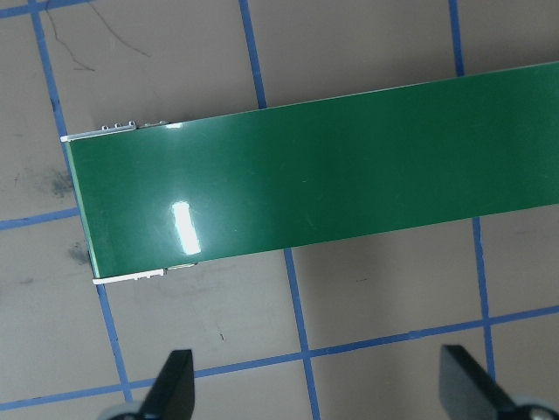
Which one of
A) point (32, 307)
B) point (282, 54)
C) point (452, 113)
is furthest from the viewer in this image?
point (32, 307)

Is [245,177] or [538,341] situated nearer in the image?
[245,177]

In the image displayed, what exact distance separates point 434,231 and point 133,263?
0.363 m

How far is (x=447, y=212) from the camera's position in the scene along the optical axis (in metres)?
0.439

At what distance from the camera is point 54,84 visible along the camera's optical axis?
1.570 ft

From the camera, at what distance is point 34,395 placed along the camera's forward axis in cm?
53.0

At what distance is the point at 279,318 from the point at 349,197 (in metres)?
0.193

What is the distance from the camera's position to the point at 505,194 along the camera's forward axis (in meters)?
0.439

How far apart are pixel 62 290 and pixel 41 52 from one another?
0.953ft

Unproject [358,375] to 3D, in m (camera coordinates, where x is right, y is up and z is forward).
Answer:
(0.098, -0.223, 0.535)

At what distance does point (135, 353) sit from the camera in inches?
20.67

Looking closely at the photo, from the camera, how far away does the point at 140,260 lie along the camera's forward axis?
43.8 centimetres

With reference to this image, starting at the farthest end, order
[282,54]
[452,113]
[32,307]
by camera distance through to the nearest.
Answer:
[32,307] > [282,54] > [452,113]

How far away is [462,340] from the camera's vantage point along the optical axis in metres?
0.533

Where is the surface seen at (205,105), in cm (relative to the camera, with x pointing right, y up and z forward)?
(-9.5, 12.3, 48.6)

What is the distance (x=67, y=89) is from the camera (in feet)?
1.574

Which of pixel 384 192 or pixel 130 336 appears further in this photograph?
pixel 130 336

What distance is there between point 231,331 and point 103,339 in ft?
0.545

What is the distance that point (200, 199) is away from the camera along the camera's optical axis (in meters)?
0.432

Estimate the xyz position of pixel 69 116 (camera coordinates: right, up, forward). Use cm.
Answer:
(-25.8, 10.9, 48.4)

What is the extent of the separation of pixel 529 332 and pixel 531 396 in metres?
0.093

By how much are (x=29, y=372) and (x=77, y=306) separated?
0.372 ft

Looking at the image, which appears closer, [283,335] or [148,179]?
[148,179]
